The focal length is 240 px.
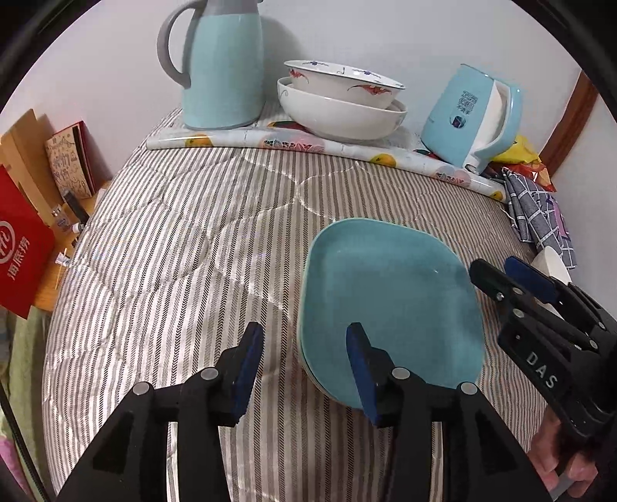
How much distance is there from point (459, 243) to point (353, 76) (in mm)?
332

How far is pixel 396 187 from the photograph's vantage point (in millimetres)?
280

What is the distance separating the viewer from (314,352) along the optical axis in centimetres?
13.7

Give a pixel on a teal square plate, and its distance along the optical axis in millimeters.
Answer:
[390, 301], 182 millimeters

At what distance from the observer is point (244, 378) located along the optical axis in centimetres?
8.2

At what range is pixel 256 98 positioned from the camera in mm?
289

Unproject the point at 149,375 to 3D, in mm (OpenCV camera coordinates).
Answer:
(-116, 80, 136)

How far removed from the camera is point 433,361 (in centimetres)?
15.8

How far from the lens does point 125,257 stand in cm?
17.8

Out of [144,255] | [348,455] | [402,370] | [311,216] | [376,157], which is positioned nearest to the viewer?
[402,370]

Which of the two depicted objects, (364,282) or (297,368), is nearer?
(297,368)

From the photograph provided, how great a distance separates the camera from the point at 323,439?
0.13m

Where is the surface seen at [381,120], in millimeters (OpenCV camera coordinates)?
(95, -183, 242)

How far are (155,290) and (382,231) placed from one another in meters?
0.20

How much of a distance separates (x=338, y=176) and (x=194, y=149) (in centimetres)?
19.6

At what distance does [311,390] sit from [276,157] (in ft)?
0.84

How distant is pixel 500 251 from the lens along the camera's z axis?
26.0 centimetres

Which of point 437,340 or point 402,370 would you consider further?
point 437,340
